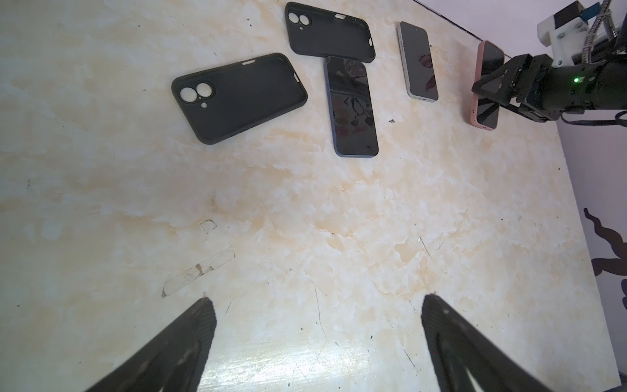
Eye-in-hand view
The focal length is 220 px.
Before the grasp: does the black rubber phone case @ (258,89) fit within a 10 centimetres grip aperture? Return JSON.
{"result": true}
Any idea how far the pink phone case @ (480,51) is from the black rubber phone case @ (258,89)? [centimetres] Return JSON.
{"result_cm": 42.2}
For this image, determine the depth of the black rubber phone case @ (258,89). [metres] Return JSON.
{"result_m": 0.276}
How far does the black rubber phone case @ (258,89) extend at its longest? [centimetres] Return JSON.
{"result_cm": 15.0}
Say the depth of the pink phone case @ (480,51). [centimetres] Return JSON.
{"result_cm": 41.1}
